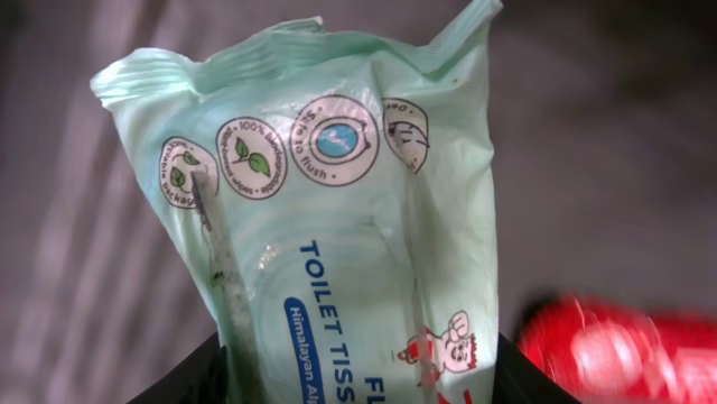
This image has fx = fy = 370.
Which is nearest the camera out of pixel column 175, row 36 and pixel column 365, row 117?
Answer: pixel column 365, row 117
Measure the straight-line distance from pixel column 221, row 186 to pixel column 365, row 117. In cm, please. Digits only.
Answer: 3.0
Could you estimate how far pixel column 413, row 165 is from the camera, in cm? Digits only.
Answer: 6.7
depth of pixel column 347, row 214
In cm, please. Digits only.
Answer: 6.6
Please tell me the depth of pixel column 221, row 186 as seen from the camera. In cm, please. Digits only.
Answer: 6.9
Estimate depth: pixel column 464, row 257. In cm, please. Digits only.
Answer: 6.9
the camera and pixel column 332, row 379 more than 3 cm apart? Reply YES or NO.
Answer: YES
